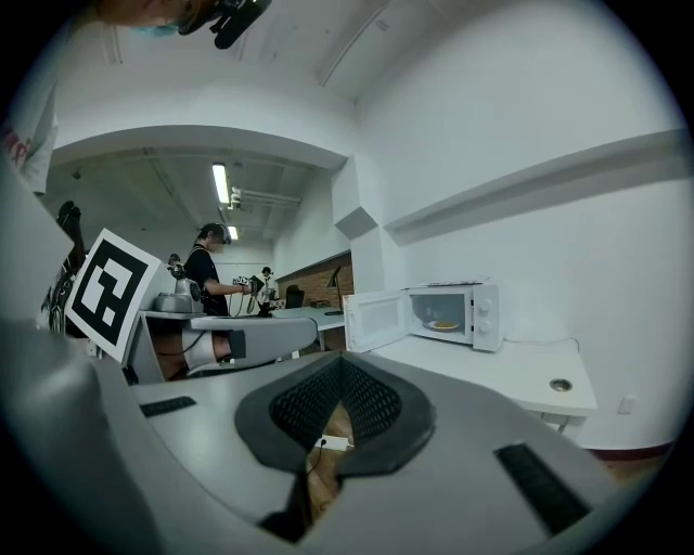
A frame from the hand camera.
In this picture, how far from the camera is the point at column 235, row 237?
192.5 inches
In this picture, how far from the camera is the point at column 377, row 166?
48.1 inches
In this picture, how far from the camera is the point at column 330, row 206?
81.9 inches
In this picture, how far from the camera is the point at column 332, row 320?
62.3 inches
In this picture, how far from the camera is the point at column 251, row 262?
209.2 inches
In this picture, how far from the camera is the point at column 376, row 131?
46.9 inches
